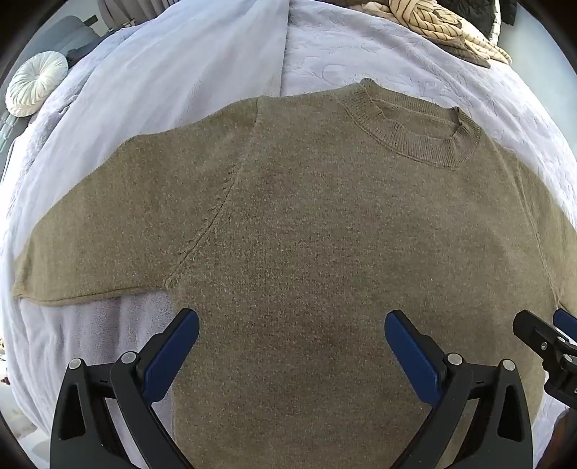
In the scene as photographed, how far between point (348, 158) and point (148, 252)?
0.203 m

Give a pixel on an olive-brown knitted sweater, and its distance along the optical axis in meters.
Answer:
[307,235], 0.171 meters

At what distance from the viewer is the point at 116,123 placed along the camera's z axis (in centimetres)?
23.4

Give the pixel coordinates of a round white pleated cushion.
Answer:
(36, 83)

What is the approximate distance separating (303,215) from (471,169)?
202 millimetres

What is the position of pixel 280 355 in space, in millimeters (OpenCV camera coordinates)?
(-7, 80, 147)

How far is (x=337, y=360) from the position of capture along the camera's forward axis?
142mm

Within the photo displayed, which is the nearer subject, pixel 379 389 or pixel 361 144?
pixel 379 389

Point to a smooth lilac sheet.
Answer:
(173,61)

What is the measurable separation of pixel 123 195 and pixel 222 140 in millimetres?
124

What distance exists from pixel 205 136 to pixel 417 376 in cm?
25.8

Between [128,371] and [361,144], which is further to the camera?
[361,144]

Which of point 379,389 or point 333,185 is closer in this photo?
point 379,389

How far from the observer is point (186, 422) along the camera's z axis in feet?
0.402

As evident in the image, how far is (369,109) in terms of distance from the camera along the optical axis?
7.90 inches

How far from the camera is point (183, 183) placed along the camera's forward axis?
191 millimetres

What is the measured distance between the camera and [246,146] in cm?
19.5

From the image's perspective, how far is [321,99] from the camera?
0.206 metres

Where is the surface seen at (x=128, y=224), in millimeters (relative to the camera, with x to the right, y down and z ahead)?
(-161, -20, 182)

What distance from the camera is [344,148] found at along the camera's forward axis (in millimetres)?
190

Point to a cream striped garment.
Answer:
[439,25]
